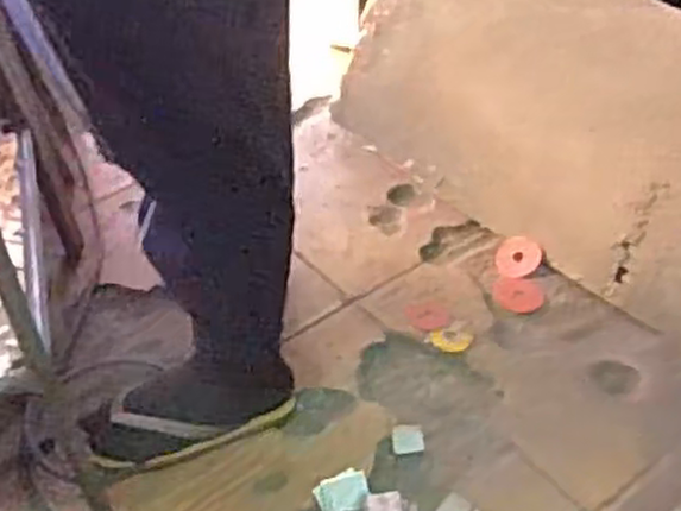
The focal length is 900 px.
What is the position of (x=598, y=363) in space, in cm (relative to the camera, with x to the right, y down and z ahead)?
(31.9, 13.3, 111.0)

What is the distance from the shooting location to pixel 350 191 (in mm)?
1316

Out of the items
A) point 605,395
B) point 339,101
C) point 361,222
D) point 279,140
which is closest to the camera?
point 279,140

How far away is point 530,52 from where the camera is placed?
1.194 m

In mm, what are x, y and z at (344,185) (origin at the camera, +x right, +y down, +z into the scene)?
(5, -103, 1324)

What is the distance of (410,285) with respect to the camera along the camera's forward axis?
1171mm

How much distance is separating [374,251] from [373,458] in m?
0.325

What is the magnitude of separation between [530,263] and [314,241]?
11.69 inches

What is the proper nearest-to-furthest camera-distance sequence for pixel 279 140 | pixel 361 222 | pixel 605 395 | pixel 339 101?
pixel 279 140 < pixel 605 395 < pixel 361 222 < pixel 339 101

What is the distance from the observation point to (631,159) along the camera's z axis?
1.122 metres

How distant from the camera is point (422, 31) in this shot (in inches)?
50.78

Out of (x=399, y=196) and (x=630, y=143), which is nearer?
(x=630, y=143)

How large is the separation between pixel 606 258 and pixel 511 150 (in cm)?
19.8

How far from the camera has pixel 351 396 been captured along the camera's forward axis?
1.039 meters

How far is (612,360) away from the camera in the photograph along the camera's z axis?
1105 millimetres

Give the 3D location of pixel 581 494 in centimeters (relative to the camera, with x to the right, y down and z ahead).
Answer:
(25.5, 25.3, 95.0)

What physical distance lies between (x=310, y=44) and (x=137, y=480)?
0.899 m

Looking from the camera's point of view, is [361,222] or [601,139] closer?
[601,139]

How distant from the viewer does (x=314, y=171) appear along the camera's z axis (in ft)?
4.393

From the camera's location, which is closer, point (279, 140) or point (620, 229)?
point (279, 140)

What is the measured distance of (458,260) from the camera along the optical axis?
1.230 meters

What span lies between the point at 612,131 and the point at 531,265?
0.206 metres

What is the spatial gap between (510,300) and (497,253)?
76mm
